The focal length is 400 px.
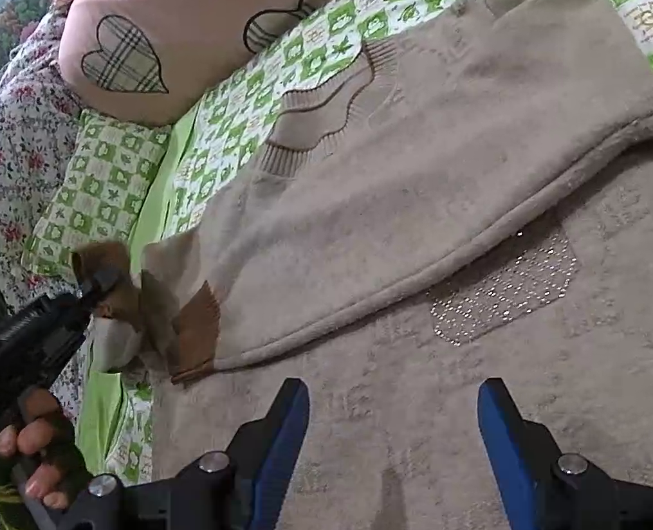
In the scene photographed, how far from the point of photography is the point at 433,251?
186 millimetres

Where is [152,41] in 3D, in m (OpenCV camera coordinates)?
(-0.282, -0.342, 0.500)

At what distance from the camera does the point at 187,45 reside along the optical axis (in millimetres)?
504

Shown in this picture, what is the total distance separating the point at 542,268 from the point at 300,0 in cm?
44.7

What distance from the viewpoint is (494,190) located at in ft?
0.562

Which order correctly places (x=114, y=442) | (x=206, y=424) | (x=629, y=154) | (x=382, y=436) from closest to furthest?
(x=629, y=154), (x=382, y=436), (x=206, y=424), (x=114, y=442)

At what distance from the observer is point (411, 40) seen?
0.273 metres

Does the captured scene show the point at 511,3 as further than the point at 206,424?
No

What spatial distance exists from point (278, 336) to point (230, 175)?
246 millimetres

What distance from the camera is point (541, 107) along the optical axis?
17.3 centimetres

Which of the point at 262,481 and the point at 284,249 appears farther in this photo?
the point at 284,249

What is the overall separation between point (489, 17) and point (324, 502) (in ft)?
1.019

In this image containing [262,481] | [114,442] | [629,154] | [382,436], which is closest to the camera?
[262,481]

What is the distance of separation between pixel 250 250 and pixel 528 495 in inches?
10.89

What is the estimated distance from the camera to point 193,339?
0.327 metres

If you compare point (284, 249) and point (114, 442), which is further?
point (114, 442)

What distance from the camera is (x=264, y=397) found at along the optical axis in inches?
9.28

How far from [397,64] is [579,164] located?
0.188m

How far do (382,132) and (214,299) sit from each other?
0.631ft

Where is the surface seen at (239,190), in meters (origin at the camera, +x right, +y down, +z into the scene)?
(-0.082, -0.069, 0.357)

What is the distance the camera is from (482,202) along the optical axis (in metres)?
0.174

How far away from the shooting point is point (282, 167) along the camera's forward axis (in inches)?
12.64

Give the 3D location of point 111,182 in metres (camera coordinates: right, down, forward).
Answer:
(-0.406, -0.155, 0.651)
